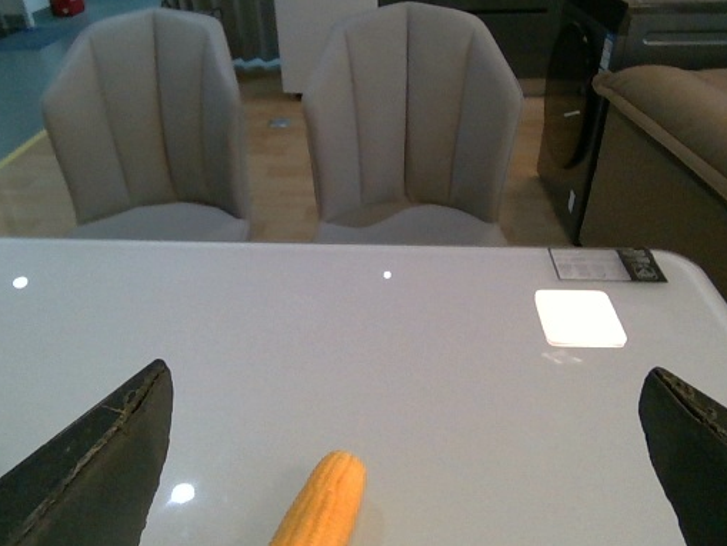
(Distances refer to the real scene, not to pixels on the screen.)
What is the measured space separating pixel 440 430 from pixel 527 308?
0.735 ft

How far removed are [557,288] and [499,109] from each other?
496 mm

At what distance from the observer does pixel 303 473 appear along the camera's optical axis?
0.487 meters

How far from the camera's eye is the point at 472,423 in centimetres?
53.9

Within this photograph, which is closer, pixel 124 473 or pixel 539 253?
pixel 124 473

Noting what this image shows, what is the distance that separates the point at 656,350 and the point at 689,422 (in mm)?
605

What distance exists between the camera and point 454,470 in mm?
493

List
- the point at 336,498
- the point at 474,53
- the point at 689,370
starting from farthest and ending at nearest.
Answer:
the point at 474,53 → the point at 689,370 → the point at 336,498

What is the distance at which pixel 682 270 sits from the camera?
74.7 cm

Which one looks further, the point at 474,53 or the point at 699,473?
the point at 474,53

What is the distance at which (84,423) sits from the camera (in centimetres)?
8.1

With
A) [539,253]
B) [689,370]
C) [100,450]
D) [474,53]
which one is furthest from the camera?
[474,53]

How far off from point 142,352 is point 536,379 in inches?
16.72

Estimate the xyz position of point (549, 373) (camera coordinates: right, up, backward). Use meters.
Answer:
(0.193, -0.105, -0.595)

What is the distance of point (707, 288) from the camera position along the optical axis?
2.360 feet

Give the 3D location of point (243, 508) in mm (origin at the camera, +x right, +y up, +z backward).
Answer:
(-96, -188, -458)

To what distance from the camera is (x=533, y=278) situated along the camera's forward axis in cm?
73.4

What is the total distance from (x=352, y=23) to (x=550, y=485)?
916mm

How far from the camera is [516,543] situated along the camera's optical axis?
0.439 meters

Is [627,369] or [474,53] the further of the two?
[474,53]

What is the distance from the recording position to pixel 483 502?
46.8cm

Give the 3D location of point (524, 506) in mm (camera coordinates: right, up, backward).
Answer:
(131, -189, -466)

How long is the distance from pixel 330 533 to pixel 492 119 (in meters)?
0.897
